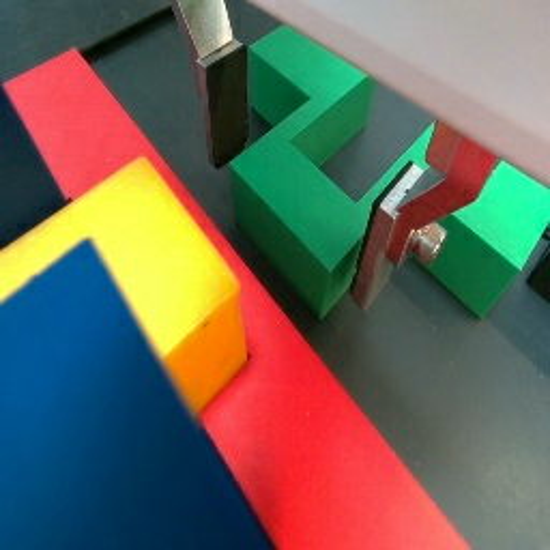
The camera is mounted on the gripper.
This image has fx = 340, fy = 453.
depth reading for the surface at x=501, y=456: 13 cm
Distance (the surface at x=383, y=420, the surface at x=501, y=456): 5 cm
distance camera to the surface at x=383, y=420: 13 cm
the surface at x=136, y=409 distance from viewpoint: 3 cm
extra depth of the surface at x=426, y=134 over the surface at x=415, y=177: 5 cm
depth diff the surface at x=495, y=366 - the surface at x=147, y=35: -11 cm
